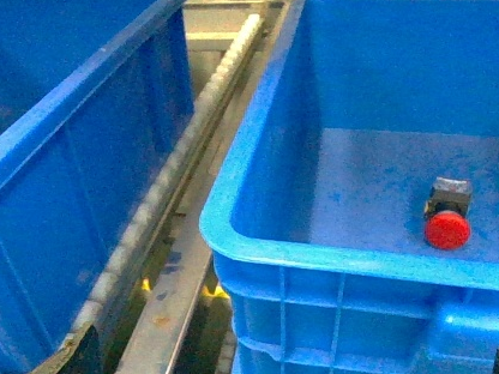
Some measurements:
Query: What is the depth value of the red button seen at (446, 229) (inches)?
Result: 17.5 inches
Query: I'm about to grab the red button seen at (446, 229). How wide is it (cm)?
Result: 4.0 centimeters
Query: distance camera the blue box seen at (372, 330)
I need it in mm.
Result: 224 millimeters
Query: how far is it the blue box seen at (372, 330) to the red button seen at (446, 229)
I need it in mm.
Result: 257 millimeters
